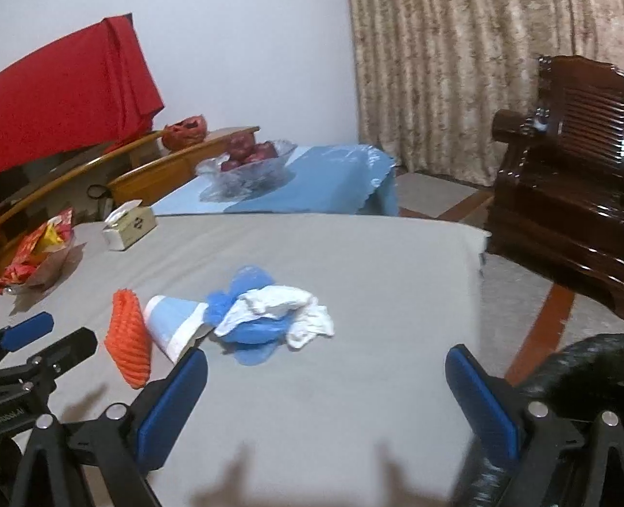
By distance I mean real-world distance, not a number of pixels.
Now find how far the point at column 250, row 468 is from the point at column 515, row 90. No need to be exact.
212cm.
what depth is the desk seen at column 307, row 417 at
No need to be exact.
22cm.
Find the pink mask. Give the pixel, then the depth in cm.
Not in frame.
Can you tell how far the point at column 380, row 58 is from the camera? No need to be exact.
199cm.
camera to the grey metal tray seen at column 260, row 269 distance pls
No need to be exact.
No grey metal tray in this image.
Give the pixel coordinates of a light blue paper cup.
column 171, row 323
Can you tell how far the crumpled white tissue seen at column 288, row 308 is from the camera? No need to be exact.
29cm.
